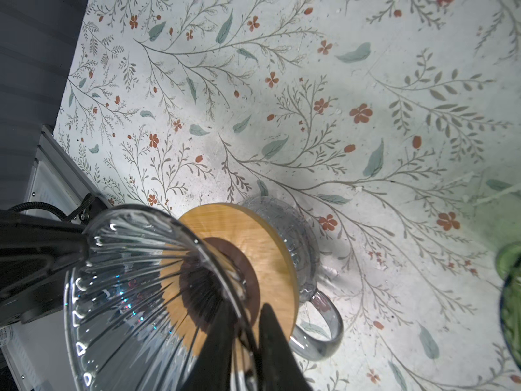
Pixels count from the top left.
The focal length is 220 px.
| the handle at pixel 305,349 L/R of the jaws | Right. |
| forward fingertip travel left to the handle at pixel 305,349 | 6 cm. |
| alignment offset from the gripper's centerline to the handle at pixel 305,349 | Right: 6 cm, down: 13 cm. |
